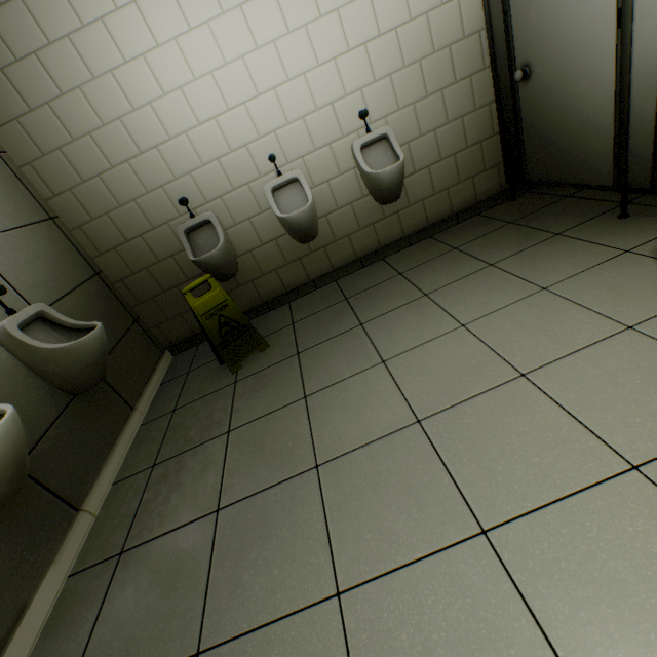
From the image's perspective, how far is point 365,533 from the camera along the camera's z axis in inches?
45.9

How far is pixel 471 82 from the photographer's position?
8.77 ft

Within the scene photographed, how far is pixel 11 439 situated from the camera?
4.17ft

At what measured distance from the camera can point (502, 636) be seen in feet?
2.72

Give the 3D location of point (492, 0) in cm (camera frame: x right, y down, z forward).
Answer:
(117, -234, 234)

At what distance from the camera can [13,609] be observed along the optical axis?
1320mm

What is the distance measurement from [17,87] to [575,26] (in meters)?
3.55

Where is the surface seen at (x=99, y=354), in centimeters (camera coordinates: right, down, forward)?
(-137, 16, 196)

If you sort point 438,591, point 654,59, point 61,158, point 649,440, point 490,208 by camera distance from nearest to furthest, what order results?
point 438,591 < point 649,440 < point 654,59 < point 61,158 < point 490,208

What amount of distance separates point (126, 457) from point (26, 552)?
2.38 ft

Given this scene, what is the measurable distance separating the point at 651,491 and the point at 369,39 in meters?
3.07

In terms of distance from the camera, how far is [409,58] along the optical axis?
2.53 m

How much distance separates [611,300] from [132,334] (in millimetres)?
3324

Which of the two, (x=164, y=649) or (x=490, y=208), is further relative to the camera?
(x=490, y=208)

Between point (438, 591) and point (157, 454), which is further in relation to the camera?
point (157, 454)

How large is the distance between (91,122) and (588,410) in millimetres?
3424

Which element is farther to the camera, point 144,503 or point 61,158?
point 61,158

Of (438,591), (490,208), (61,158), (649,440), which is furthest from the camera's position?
(490,208)

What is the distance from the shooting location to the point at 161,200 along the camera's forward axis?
2.68 m

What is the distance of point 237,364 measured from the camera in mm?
2502

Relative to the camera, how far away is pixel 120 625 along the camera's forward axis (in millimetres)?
1244

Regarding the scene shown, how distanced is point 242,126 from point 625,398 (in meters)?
2.86

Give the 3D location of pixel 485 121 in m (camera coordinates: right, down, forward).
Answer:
(1.34, -1.77, 2.82)
